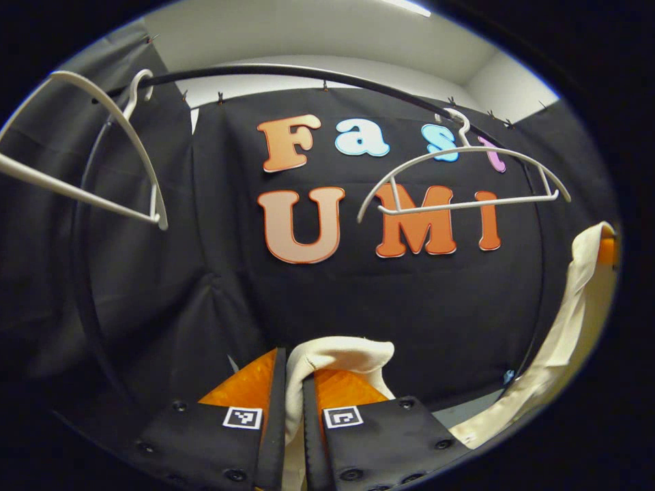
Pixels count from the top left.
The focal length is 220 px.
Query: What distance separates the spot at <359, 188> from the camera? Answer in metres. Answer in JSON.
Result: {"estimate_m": 0.767}
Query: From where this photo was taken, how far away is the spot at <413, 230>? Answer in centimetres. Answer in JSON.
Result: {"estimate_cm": 74.7}
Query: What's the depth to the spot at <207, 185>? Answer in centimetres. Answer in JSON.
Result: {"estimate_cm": 76.5}
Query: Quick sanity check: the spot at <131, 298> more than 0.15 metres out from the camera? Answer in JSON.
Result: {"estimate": true}
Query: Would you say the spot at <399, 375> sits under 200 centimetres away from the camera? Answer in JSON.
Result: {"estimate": true}
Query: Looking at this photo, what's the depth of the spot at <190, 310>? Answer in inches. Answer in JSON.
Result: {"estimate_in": 23.8}
